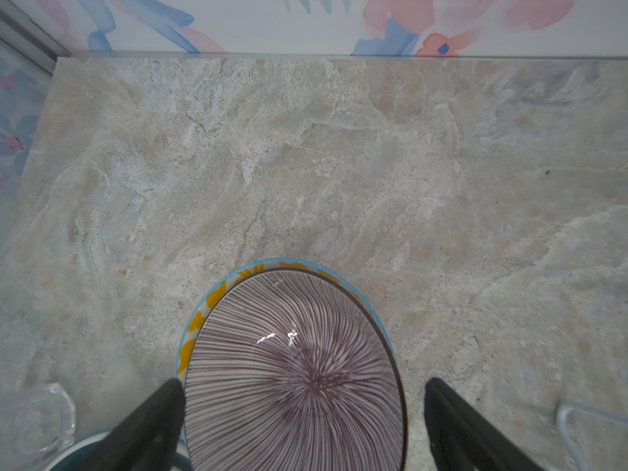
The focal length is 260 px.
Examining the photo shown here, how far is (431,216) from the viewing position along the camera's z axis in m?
0.19

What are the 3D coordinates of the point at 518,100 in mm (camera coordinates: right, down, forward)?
(148, -91, 198)

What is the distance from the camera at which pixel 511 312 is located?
17.4cm

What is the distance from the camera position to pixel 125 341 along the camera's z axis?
0.696 ft

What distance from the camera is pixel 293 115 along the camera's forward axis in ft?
0.74

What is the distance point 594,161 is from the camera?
0.18 meters

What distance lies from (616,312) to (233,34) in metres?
0.35

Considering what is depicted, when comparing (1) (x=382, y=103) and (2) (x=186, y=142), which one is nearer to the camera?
(1) (x=382, y=103)

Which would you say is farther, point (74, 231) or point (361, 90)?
point (74, 231)

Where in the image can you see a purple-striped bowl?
(292,367)

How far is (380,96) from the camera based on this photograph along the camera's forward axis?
216mm

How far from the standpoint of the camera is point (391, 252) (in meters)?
0.19

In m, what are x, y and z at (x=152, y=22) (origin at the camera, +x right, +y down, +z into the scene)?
(-0.155, -0.190, 0.251)

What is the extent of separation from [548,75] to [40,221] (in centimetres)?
45.3

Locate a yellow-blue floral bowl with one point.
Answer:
(215,297)

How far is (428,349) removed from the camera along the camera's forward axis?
17.7cm

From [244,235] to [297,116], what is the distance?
104 mm

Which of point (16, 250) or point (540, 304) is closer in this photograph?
point (540, 304)
